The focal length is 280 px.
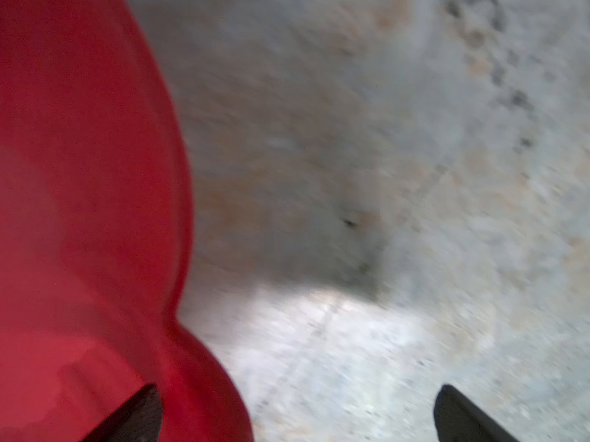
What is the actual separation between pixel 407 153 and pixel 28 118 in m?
0.123

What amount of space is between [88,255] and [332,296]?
9.2cm

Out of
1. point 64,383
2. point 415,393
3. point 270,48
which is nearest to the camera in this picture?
point 270,48

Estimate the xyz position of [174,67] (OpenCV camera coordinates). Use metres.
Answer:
(-0.037, -0.043, 0.089)

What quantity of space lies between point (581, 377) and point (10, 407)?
270 mm

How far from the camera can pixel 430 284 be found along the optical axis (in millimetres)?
118

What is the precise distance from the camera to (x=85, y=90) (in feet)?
0.291

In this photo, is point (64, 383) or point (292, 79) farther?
point (64, 383)

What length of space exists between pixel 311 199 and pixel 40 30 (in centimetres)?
9.1

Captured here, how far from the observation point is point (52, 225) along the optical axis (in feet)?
0.320

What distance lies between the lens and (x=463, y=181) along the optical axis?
0.107 metres

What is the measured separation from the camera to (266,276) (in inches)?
4.35

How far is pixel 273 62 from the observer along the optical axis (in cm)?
9.1

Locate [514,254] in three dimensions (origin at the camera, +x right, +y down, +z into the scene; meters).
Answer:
(0.093, 0.013, 0.118)

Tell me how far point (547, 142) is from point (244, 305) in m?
0.129

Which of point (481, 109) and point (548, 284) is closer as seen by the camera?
point (481, 109)

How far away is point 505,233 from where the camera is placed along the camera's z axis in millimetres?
115

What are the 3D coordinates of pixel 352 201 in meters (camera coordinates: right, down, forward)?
(0.021, -0.007, 0.105)

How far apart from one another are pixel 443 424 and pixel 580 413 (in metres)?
0.134

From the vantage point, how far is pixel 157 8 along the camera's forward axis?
0.277 feet

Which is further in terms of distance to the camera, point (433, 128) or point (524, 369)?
point (524, 369)

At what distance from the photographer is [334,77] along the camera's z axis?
0.307ft

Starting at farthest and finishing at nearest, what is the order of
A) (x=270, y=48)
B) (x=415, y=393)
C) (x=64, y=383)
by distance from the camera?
(x=415, y=393)
(x=64, y=383)
(x=270, y=48)
